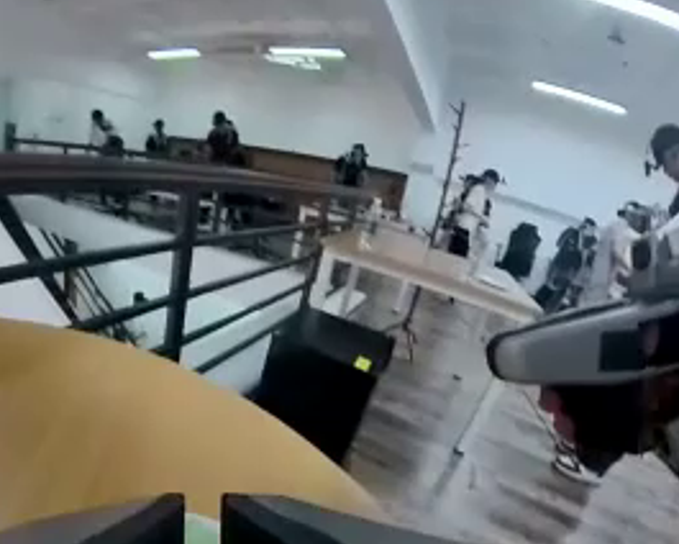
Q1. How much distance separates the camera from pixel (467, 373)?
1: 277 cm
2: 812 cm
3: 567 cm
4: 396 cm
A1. 1

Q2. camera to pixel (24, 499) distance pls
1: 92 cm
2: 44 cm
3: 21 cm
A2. 3

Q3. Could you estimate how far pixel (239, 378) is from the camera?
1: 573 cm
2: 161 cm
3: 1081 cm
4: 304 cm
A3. 2

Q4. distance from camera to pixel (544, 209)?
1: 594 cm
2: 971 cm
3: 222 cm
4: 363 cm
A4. 1

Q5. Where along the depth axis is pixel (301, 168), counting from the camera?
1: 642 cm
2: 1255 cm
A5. 1

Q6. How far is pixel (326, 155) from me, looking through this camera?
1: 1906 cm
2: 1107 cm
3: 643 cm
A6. 3

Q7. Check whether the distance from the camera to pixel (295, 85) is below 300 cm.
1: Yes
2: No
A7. 2

